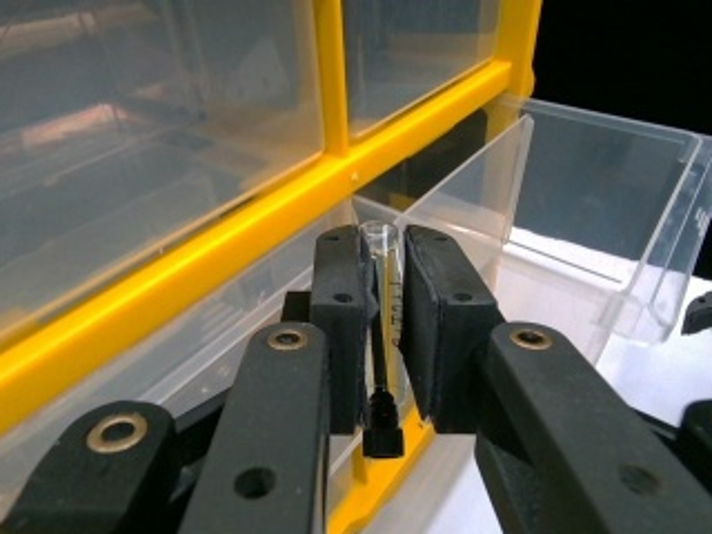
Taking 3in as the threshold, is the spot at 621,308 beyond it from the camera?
yes

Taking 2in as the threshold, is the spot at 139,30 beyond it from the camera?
yes

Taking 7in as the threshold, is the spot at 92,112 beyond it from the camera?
no

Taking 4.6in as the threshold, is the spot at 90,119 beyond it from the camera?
no

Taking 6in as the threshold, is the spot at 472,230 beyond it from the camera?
yes

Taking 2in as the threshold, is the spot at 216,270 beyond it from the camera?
yes

